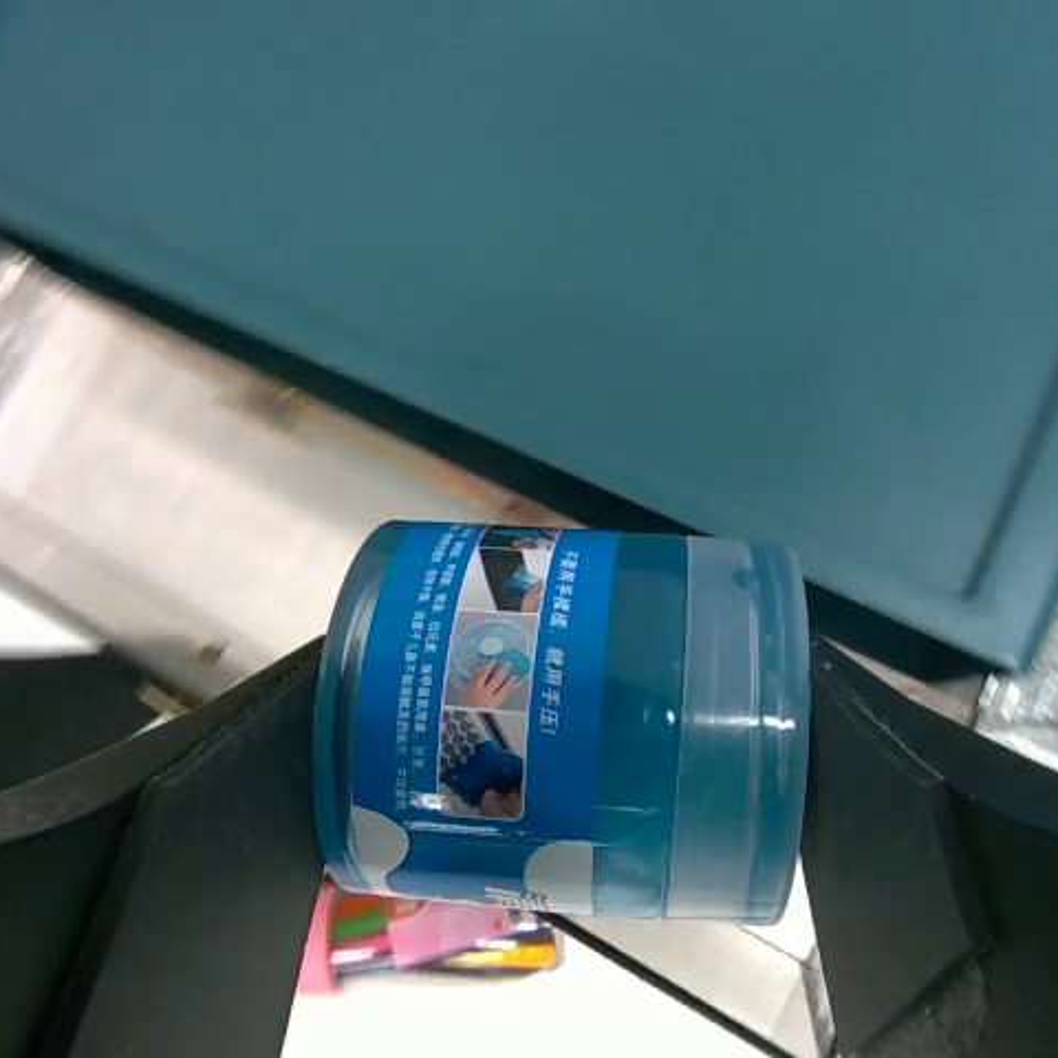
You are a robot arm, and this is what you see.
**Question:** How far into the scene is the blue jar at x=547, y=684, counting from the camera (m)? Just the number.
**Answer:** 0.111

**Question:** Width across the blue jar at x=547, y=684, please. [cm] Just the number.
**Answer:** 6.4

